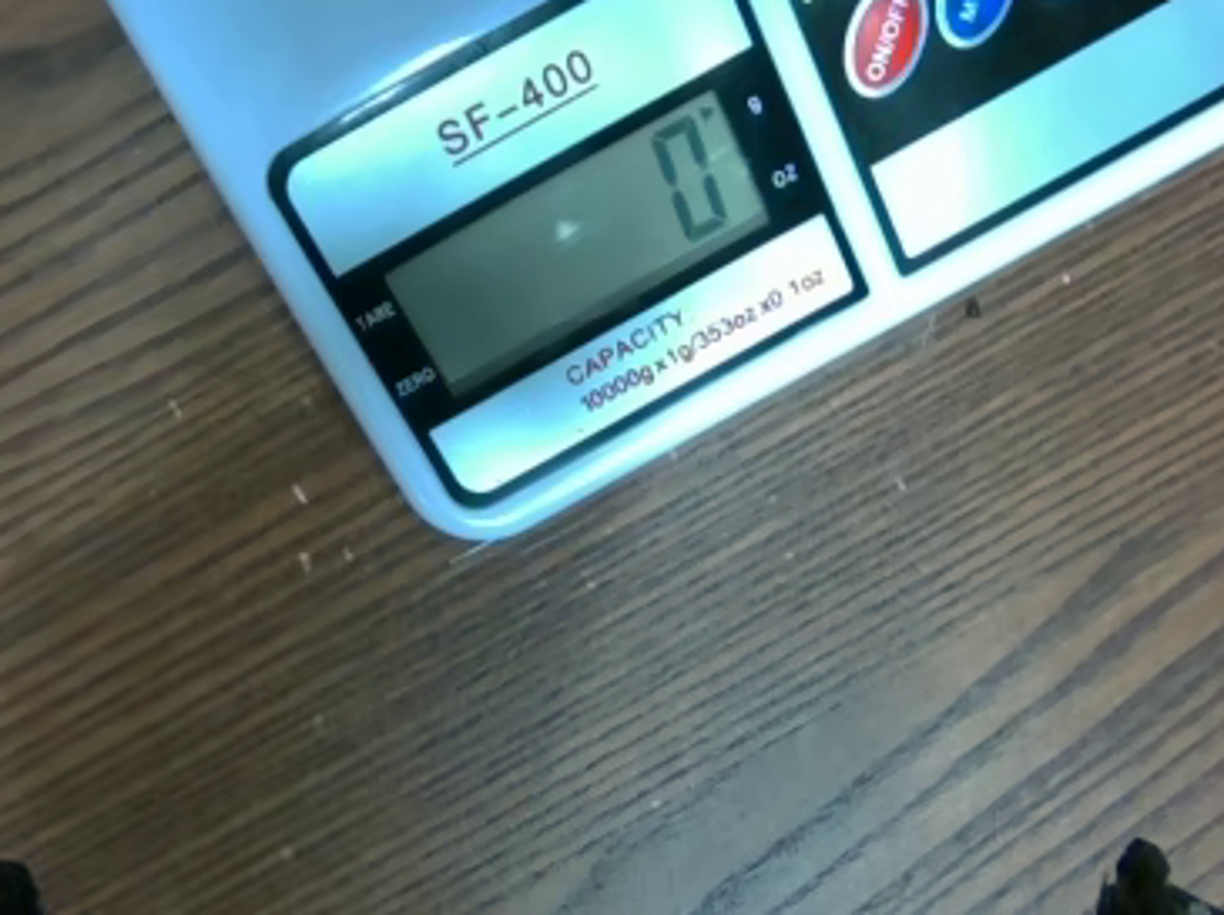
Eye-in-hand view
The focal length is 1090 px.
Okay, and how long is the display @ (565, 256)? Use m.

0.051m

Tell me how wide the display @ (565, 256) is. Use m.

0.020m

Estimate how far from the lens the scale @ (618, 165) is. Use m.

0.148m

